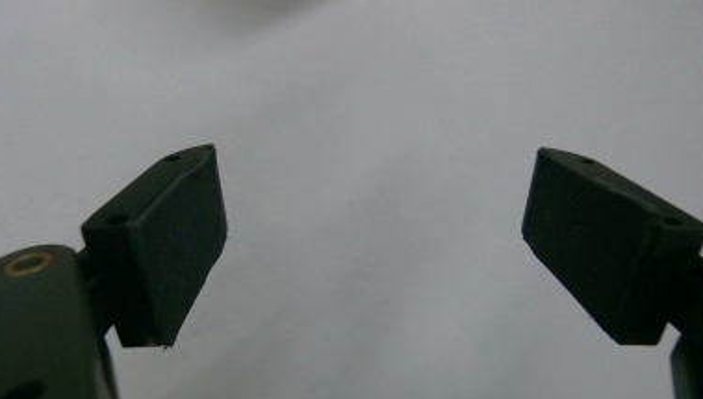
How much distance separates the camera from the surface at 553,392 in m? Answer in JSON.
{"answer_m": 0.152}
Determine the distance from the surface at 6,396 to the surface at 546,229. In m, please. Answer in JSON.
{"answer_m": 0.102}
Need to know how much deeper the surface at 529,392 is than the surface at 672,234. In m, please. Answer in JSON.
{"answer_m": 0.083}
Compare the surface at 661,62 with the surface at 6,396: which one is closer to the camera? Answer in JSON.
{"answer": "surface at 6,396"}
